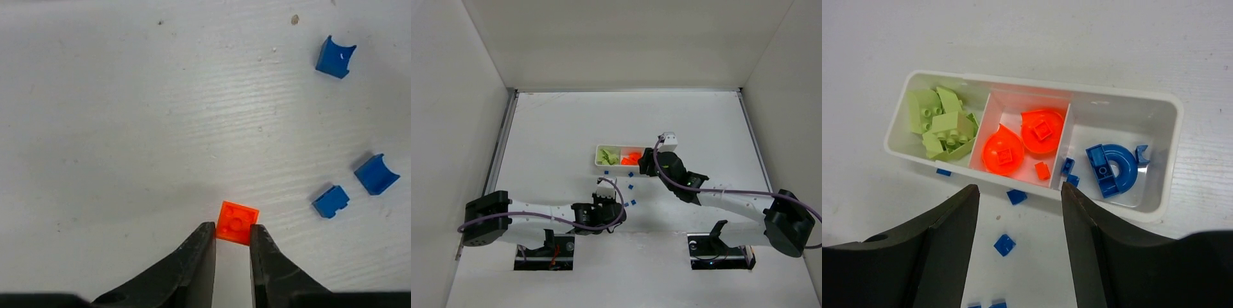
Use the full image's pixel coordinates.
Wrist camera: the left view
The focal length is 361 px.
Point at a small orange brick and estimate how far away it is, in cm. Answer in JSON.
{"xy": [237, 221], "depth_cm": 14.9}
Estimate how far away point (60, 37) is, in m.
0.176
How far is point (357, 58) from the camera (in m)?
0.196
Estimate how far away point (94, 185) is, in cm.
17.6
